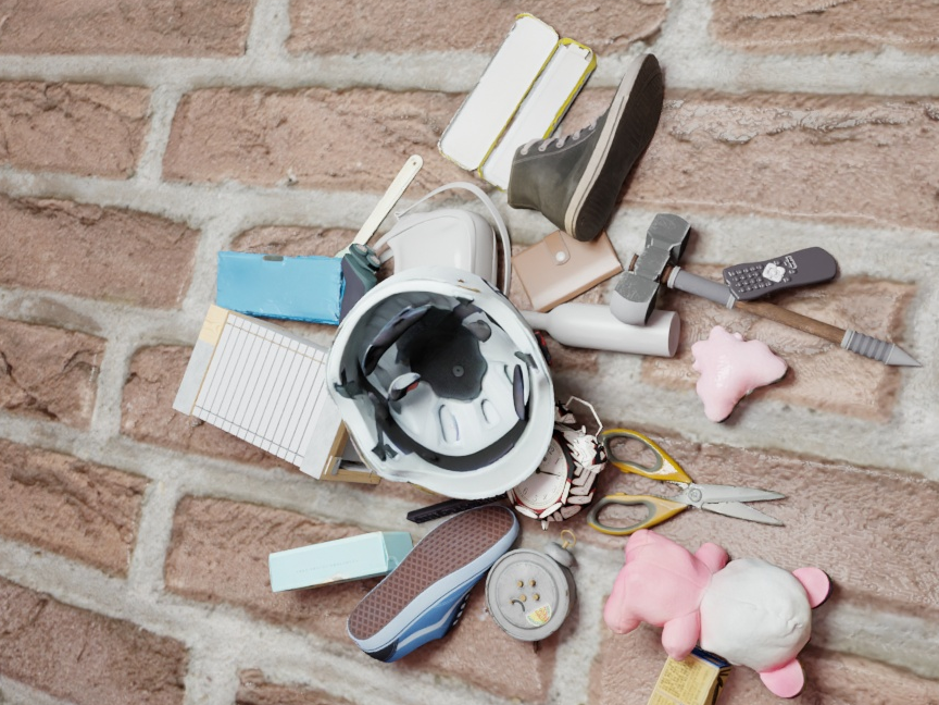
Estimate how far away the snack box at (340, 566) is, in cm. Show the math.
Endpoints: (269, 570), (413, 547)
Actual size: about 18.5 cm
Size in pixels = sqrt((413 - 269)^2 + (570 - 547)^2) = 146 px
Focal length: about 1000 px
Depth = focal length * actual size / size in pixels = 1000 * 18.5 / 146 = 126.7 cm
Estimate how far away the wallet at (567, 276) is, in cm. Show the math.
Endpoints: (518, 284), (609, 239)
Actual size: about 12.5 cm
Size in pixels = sqrt((609 - 518)^2 + (284 - 239)^2) = 102 px
Depth = focal length * actual size / size in pixels = 1000 * 12.5 / 102 = 122.5 cm
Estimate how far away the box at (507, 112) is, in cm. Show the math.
Endpoints: (555, 31), (466, 170)
Actual size: about 21.2 cm
Size in pixels = sqrt((555 - 466)^2 + (170 - 31)^2) = 165 px
Depth = focal length * actual size / size in pixels = 1000 * 21.2 / 165 = 128.5 cm
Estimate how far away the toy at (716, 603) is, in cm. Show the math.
Endpoints: (614, 582), (810, 637)
Actual size: about 21.3 cm
Size in pixels = sqrt((810 - 614)^2 + (637 - 582)^2) = 204 px
Depth = focal length * actual size / size in pixels = 1000 * 21.3 / 204 = 104.4 cm
